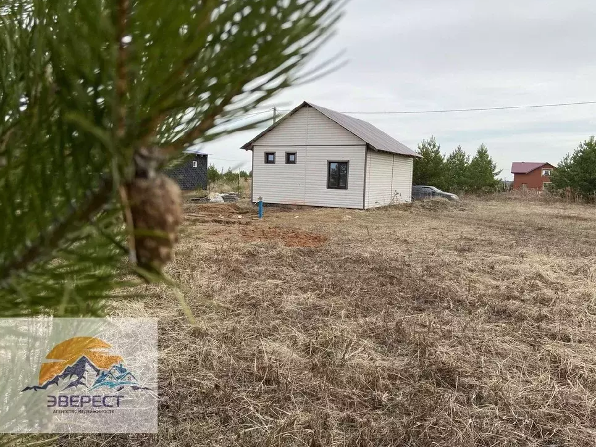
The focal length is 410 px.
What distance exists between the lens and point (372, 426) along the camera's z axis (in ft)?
10.6

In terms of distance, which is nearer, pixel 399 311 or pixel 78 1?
pixel 78 1

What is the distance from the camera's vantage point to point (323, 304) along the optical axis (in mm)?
5763

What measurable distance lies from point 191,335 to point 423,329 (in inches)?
108

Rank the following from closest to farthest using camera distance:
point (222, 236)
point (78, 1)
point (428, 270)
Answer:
1. point (78, 1)
2. point (428, 270)
3. point (222, 236)

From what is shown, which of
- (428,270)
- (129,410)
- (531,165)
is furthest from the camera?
(531,165)

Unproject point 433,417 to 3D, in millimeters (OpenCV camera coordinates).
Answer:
(1083, 1550, 3337)

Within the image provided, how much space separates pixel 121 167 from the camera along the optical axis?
52cm

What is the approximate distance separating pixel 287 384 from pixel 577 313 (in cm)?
433

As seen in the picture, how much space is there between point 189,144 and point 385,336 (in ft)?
15.0

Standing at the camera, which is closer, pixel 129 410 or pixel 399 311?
pixel 129 410

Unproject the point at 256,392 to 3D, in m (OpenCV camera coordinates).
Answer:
(-0.37, 1.48, 3.61)

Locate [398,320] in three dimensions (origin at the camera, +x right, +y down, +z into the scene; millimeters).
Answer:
(1265, 1222, 5251)

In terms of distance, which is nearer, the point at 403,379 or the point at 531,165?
the point at 403,379

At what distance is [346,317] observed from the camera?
17.5 feet

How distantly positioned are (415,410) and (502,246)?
8.26 meters

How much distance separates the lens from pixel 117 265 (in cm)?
70

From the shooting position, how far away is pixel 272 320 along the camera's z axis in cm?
512

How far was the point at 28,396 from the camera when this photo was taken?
1145 mm

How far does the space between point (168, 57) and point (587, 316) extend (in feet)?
21.7

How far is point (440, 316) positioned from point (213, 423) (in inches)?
134

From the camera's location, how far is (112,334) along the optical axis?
4.23m

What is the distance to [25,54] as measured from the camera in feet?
2.40
